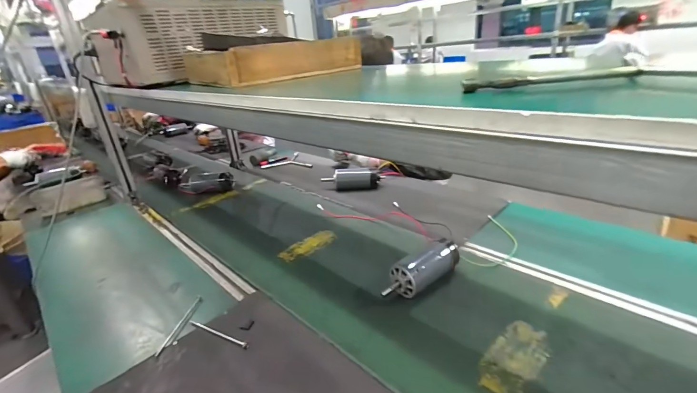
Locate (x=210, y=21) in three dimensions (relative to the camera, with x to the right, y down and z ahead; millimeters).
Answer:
(-333, -422, 820)

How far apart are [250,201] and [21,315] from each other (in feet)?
4.720

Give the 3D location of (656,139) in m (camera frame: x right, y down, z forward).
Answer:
(0.178, -0.033, 0.196)

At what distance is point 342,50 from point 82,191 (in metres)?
1.103

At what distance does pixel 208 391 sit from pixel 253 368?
0.231ft

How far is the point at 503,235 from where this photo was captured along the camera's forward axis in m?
0.826

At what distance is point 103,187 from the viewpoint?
1322 mm

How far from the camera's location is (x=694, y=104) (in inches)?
10.17

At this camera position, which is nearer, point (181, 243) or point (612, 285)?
point (612, 285)

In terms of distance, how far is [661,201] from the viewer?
0.201 meters

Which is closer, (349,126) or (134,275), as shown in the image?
(349,126)

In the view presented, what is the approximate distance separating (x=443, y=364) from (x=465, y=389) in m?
0.048

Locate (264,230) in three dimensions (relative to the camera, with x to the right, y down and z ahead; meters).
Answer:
(-0.246, 0.099, 1.000)

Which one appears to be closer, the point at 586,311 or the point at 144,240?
the point at 586,311

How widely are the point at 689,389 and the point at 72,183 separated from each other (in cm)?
160.8

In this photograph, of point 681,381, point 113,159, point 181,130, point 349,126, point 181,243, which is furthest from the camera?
point 181,130

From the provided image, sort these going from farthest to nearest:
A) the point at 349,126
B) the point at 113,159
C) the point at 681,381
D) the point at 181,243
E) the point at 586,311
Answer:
the point at 113,159 → the point at 181,243 → the point at 586,311 → the point at 681,381 → the point at 349,126

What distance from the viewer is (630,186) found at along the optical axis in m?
0.209

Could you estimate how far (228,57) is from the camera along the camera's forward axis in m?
0.580

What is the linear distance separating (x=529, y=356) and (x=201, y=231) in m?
0.869

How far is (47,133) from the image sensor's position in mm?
2118

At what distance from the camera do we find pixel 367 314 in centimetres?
62.7

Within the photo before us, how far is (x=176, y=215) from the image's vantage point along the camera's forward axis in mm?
1101
